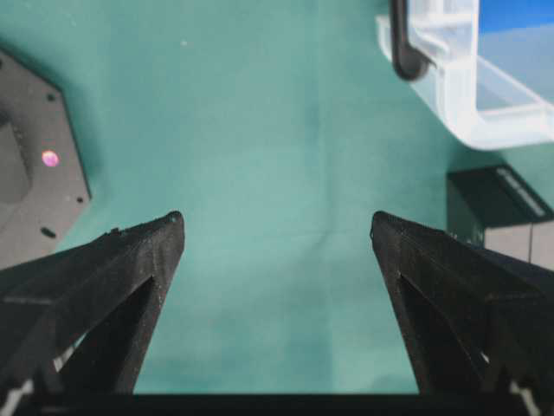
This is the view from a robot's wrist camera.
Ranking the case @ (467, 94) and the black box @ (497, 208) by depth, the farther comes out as the black box.
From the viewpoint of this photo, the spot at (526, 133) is 258 millimetres away.
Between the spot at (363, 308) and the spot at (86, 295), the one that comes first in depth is the spot at (86, 295).
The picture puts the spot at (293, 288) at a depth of 489 millimetres.
